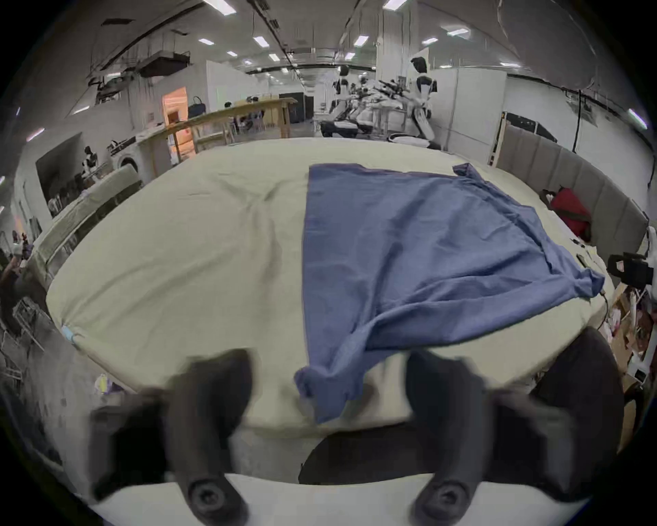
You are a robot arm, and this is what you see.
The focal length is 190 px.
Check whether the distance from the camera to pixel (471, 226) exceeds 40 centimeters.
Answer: no
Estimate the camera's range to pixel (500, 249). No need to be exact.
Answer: About 22 centimeters.
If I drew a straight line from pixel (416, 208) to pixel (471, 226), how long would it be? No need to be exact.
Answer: Best guess: 10 centimeters.
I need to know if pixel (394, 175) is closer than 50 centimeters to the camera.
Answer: yes
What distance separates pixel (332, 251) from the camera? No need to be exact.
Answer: 23 centimeters or so.
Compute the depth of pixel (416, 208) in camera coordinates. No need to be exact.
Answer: Approximately 30 centimeters.
